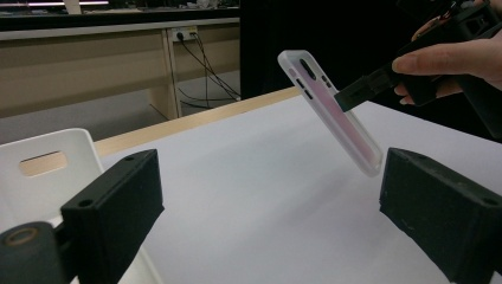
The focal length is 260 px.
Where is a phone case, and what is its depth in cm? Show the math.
Location: (300, 66)
Endpoints: (288, 50), (379, 171)
Size in the image = √((379 - 288)² + (171 - 50)²) = 151 px
Physical size ≈ 14.4 cm
Depth = focal length × physical size / size in the image = 260 × 14.4 / 151 = 24.8 cm
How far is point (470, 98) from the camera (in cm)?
22.3
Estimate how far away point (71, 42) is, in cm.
132.8
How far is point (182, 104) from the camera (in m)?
2.22
